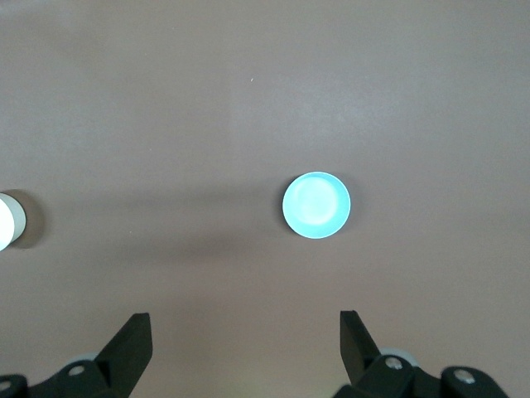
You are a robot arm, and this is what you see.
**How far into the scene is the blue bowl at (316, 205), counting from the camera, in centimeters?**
Estimated at 60.6 centimeters.

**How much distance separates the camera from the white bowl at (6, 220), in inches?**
Around 22.3 inches.

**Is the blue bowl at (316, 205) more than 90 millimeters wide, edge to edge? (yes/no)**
yes

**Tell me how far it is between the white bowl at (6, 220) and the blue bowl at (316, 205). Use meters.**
Roughly 0.562 meters.

